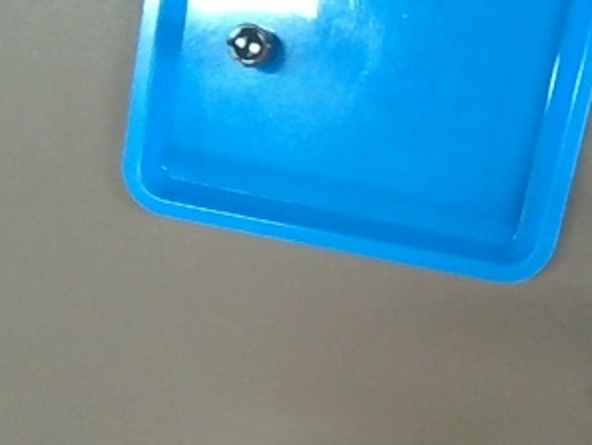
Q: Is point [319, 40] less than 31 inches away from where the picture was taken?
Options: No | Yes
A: Yes
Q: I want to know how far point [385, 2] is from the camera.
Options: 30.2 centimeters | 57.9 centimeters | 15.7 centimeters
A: 57.9 centimeters
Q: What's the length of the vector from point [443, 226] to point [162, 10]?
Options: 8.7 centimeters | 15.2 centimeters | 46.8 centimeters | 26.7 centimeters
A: 26.7 centimeters
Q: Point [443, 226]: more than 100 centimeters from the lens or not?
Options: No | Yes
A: No
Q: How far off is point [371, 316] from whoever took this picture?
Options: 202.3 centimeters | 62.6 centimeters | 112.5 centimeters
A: 62.6 centimeters
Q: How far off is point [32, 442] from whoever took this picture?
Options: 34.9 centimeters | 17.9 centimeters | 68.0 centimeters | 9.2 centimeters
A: 68.0 centimeters
